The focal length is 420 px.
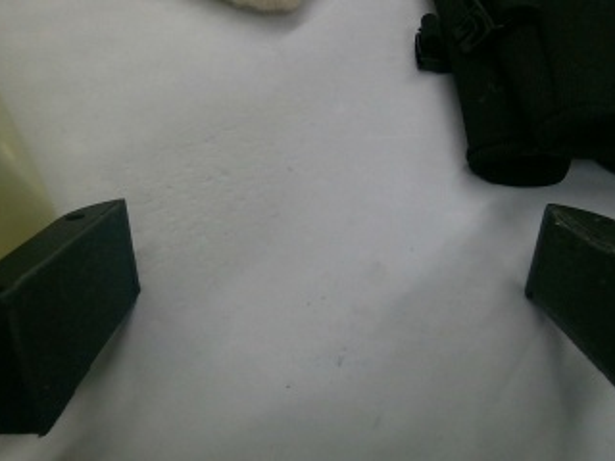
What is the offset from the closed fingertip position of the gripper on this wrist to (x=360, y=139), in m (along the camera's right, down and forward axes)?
(0.005, -0.032, 0.003)

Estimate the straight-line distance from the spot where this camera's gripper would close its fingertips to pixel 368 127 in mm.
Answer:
36

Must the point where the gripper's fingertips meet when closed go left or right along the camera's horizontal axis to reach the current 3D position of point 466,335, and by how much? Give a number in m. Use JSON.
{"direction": "right", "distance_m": 0.026}

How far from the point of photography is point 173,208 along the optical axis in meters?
0.10

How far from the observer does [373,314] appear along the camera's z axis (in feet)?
0.31

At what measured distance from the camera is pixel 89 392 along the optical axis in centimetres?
8.4

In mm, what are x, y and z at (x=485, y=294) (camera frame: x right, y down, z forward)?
(42, 15, 98)

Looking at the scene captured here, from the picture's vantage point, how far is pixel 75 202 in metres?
0.10

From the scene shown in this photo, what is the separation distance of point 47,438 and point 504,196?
4.65 inches

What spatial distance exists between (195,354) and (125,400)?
0.053ft

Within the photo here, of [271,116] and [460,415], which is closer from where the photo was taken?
[460,415]

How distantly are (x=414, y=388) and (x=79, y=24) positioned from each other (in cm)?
14.2

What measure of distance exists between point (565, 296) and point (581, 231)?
0.01 meters

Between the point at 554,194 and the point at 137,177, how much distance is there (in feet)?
0.36

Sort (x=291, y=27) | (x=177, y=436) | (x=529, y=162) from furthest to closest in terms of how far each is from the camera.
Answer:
(x=291, y=27) → (x=529, y=162) → (x=177, y=436)

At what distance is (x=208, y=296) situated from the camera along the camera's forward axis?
94mm

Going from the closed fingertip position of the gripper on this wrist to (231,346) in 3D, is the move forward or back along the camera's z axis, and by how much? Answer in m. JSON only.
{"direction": "back", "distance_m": 0.023}

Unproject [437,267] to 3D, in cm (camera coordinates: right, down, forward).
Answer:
(3.1, 0.9, 10.0)

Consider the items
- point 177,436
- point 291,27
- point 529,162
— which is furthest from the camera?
point 291,27

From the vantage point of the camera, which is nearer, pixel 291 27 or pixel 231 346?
pixel 231 346

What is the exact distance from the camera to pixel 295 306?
3.71 inches

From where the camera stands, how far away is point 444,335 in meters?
0.09

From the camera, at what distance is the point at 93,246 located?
2.84 inches

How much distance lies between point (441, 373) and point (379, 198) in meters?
0.04

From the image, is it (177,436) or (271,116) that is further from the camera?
(271,116)

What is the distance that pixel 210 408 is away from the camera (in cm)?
8.4

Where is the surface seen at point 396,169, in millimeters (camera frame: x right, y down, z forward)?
(24, -16, 112)
